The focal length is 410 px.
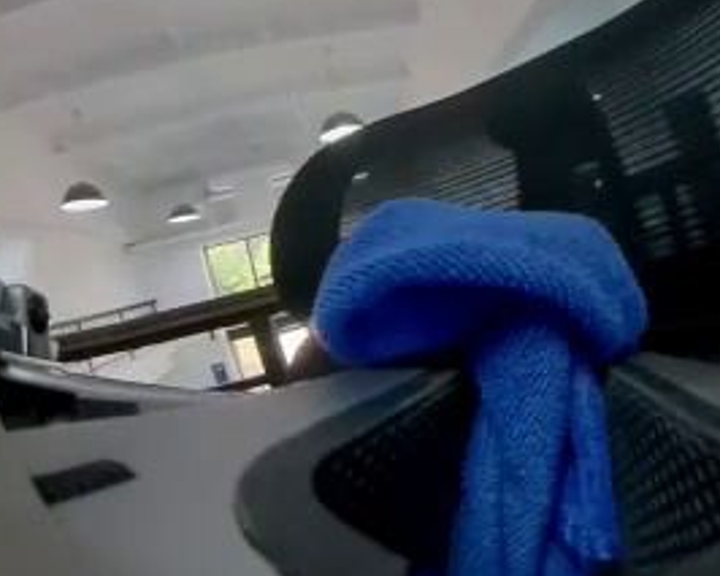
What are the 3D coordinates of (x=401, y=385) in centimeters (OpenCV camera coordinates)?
(0.8, 2.0, 8.9)

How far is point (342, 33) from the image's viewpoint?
13.671ft

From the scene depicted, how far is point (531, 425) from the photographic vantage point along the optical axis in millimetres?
88

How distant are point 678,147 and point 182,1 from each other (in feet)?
14.977

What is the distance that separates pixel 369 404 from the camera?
0.081m

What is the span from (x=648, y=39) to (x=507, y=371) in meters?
0.157

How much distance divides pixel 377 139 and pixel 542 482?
0.238 metres

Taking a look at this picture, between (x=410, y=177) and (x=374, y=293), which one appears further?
(x=410, y=177)

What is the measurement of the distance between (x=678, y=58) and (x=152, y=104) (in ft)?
19.915

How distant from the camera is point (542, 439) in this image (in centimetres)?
8.7

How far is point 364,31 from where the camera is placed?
4.195 meters

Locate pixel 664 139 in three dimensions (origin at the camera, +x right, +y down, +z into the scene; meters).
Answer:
(0.117, -0.054, 0.122)

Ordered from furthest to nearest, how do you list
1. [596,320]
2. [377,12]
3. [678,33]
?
1. [377,12]
2. [678,33]
3. [596,320]

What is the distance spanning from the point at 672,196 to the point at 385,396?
0.131 m

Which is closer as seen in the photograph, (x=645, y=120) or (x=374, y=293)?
(x=374, y=293)

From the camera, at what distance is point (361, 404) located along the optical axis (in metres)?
0.082

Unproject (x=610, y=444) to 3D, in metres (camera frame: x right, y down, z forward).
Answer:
(0.054, 0.040, 0.086)

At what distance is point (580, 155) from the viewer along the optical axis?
0.165m

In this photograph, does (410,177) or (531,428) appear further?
(410,177)

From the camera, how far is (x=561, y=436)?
3.46 inches

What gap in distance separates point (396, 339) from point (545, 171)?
14.0 centimetres

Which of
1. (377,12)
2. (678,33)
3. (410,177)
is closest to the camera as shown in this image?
(678,33)

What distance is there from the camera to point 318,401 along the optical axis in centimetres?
8.4
